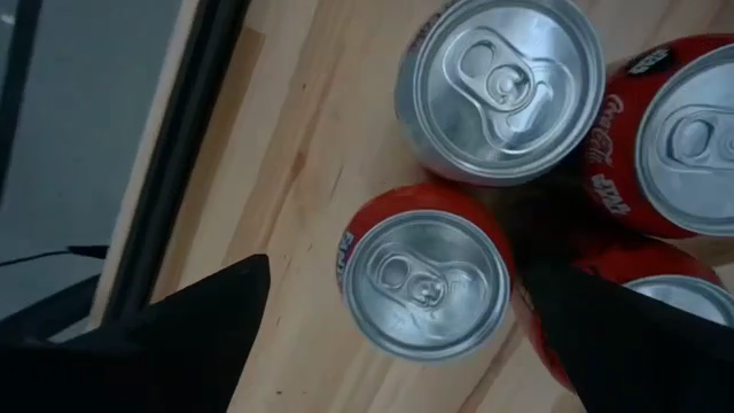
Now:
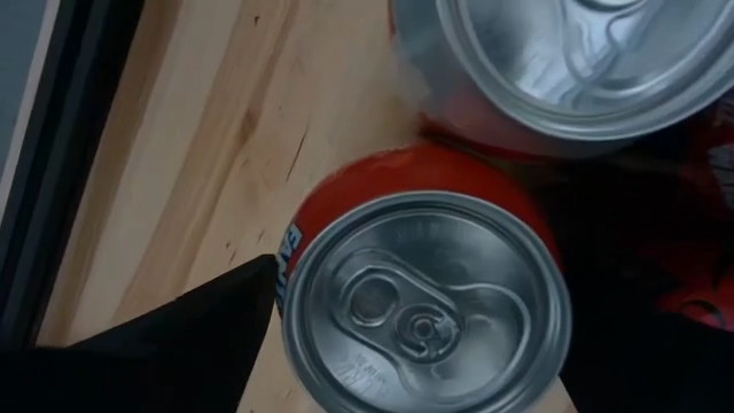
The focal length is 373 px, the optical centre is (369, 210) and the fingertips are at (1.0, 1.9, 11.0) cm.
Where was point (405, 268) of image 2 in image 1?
[413, 253]
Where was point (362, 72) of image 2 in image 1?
[381, 124]
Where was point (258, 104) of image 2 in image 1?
[306, 147]
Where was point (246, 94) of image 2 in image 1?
[297, 139]
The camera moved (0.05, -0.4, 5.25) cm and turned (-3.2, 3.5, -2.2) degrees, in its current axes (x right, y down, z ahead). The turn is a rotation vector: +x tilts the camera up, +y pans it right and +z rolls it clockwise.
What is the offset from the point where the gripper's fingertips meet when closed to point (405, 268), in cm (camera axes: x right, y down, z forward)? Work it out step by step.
In image 1: (413, 253)
Lens distortion: small
Corrected for the turn = (413, 253) rotated by (3.2, -3.5, 2.2) degrees = (389, 233)
Shift in y = 233 - 268 = -35 px
Pixels from centre = 233 - 210 = 23 px
Depth = (focal length * move down - pixels from centre * move ahead) / shift = (373 * (-0.4) - 23 * 5.25) / (-35) = (-149.2 - 120.75) / (-35) = -269.95 / (-35) = 7.7 cm
Right of the camera = (x - centre x) * depth / focal length = (405 - 369) * 7.7 / 373 = 0.7 cm
Down from the camera = (y - centre y) * depth / focal length = (268 - 210) * 7.7 / 373 = 1.2 cm
Offset = (right, down, depth) - fingertips = (0.7, 1.2, 7.7) - (1.0, 1.9, 11.0) = (-0.3, -0.7, -3.3) cm
If I closed now, would that point be between the fingertips? maybe
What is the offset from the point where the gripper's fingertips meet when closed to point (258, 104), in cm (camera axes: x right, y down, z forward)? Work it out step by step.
In image 1: (306, 147)
Lens distortion: small
Corrected for the turn = (306, 147) rotated by (3.2, -3.5, 2.2) degrees = (284, 122)
Shift in x = 284 - 258 = 26 px
Pixels from centre = 284 - 369 = -85 px
Depth = (focal length * move right - pixels from centre * move ahead) / shift = (373 * 0.05 - (-85) * 5.25) / 26 = (18.65 - (-446.25)) / 26 = 464.9 / 26 = 17.9 cm
Right of the camera = (x - centre x) * depth / focal length = (258 - 369) * 17.9 / 373 = -5.3 cm
Down from the camera = (y - centre y) * depth / focal length = (104 - 210) * 17.9 / 373 = -5.1 cm
Offset = (right, down, depth) - fingertips = (-5.3, -5.1, 17.9) - (1.0, 1.9, 11.0) = (-6.3, -7.0, 6.9) cm
If I closed now, would that point be between the fingertips? no
